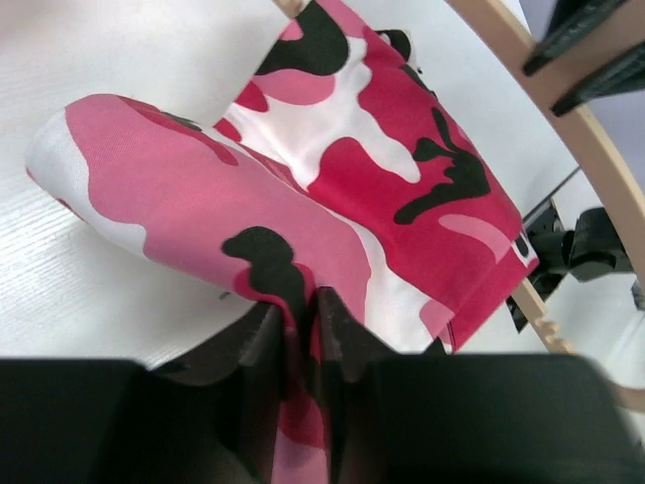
Of point 424,126 and point 283,20, which lies nearer to the camera? point 424,126
Of the cloth @ 334,192 and point 180,156, which lies nearer to the camera? point 180,156
Of point 267,76 and point 388,17, which lies nearer to the camera? point 267,76
Of point 578,260 and point 372,371, which lies nearer to the camera? point 372,371
What distance is there between the cloth @ 334,192 and point 180,156? ~12 cm
